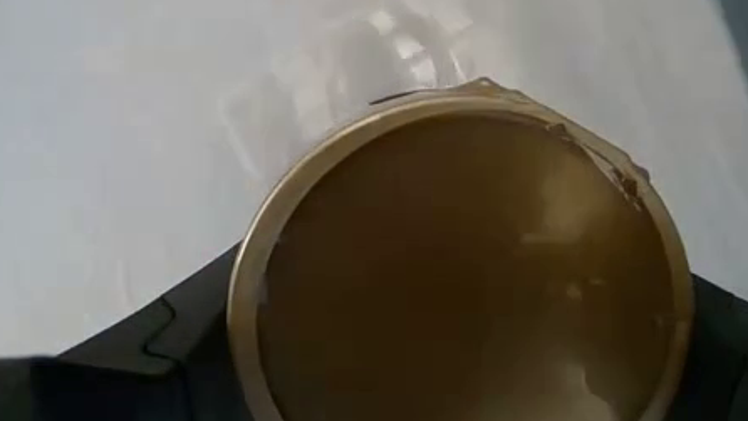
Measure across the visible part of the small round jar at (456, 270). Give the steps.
True size ≈ 6.0 cm
Edges: (233, 270), (688, 270)
Apparent size = 688 - 233 = 455 px
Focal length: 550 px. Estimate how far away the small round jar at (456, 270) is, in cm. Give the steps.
Distance from the camera = focal length · true size / apparent size = 550 · 6.0 / 455 = 7.3 cm
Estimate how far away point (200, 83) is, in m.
0.23
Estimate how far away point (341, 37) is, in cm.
22.7
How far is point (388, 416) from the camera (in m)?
0.08
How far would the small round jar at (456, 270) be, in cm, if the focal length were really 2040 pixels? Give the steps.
Distance from the camera = focal length · true size / apparent size = 2040 · 6.0 / 455 = 26.9 cm
